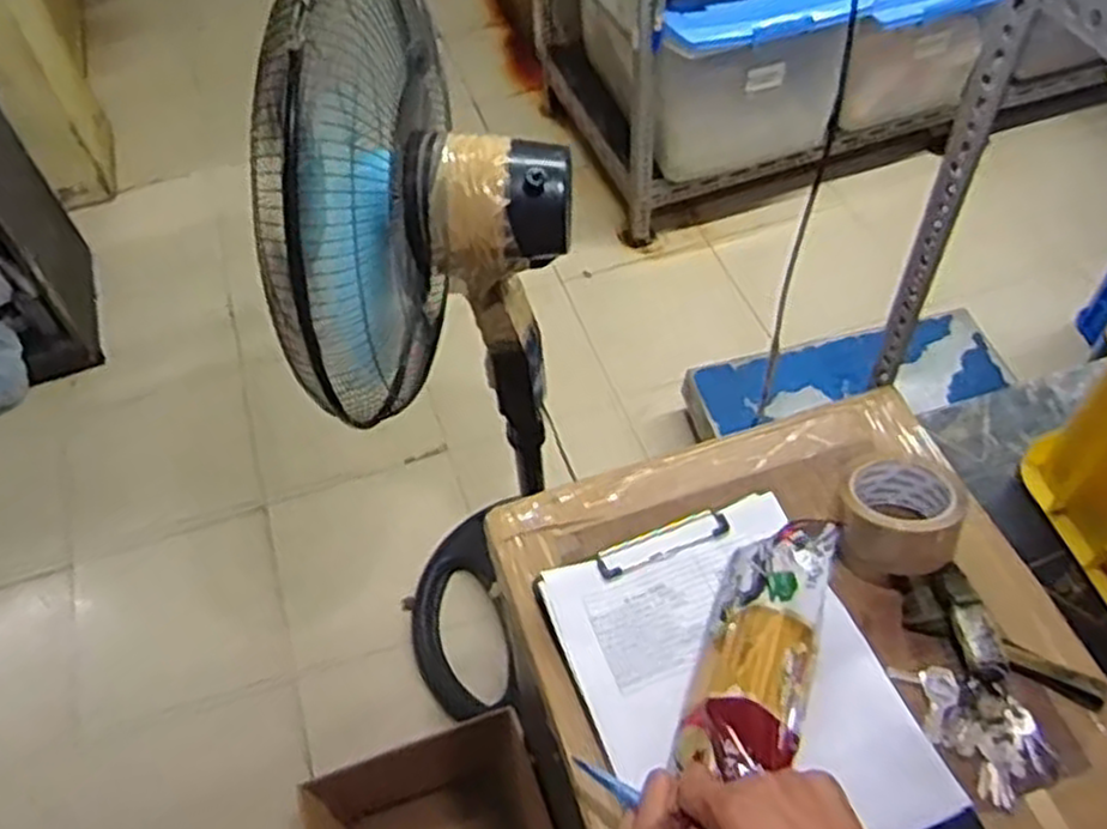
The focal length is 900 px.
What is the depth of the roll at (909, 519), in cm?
74.4
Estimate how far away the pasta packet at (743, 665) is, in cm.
67.7
